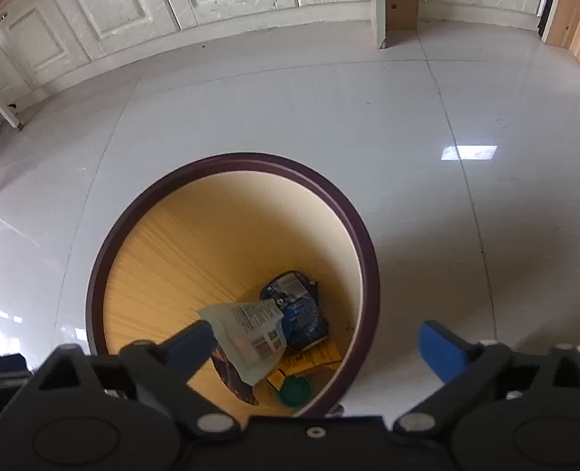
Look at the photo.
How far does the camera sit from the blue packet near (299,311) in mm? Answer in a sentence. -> The image puts the blue packet near (299,311) at a depth of 425 mm.
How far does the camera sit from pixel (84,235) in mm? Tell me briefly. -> The image puts pixel (84,235) at a depth of 634 mm.
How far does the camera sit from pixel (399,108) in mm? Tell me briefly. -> The image puts pixel (399,108) at a depth of 615 mm.
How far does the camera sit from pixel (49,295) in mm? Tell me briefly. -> The image puts pixel (49,295) at a depth of 588 mm.
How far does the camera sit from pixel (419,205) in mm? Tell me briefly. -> The image puts pixel (419,205) at a depth of 516 mm.
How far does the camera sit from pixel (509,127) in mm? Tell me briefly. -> The image puts pixel (509,127) at a depth of 550 mm.
